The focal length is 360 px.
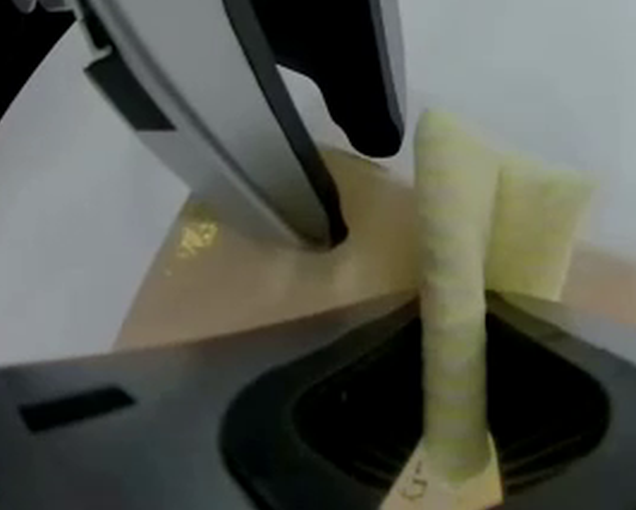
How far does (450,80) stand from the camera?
17.4 cm

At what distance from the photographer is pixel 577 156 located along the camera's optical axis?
16.0 cm

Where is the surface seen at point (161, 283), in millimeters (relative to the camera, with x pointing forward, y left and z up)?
(126, 50, -11)

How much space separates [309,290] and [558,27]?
227 mm

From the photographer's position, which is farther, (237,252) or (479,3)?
(479,3)

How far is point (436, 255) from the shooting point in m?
0.098

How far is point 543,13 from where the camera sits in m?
0.171

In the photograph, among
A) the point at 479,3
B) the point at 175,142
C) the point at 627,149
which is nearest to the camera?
the point at 175,142

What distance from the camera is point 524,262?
4.12 inches

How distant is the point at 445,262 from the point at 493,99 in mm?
128

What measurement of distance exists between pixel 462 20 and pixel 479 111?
0.223 feet

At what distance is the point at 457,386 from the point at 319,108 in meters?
0.141

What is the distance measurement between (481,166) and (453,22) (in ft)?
0.474

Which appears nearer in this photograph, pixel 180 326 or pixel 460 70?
pixel 180 326

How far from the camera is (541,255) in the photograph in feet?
0.335

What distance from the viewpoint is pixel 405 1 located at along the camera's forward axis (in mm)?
183

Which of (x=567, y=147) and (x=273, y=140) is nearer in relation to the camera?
(x=273, y=140)

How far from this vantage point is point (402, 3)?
18.3 cm

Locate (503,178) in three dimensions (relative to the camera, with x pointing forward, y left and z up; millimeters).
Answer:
(101, -57, 22)

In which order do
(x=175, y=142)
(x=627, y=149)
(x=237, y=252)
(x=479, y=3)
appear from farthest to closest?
(x=479, y=3) → (x=627, y=149) → (x=237, y=252) → (x=175, y=142)

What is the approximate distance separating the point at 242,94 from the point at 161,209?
0.120 meters

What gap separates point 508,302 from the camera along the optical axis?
0.098 m

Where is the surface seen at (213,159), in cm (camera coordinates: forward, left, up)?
(7.7, 2.2, 1.9)
